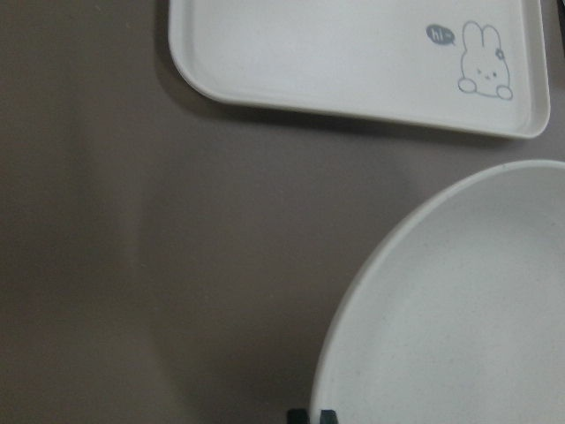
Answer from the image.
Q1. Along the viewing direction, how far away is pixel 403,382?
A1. approximately 17.6 centimetres

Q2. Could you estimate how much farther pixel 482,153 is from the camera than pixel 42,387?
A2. approximately 12.4 centimetres

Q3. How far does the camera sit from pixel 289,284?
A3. approximately 23.3 centimetres

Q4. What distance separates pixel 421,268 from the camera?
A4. approximately 17.4 centimetres

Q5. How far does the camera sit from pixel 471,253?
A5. approximately 18.2 centimetres

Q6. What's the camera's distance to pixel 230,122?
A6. approximately 22.7 centimetres

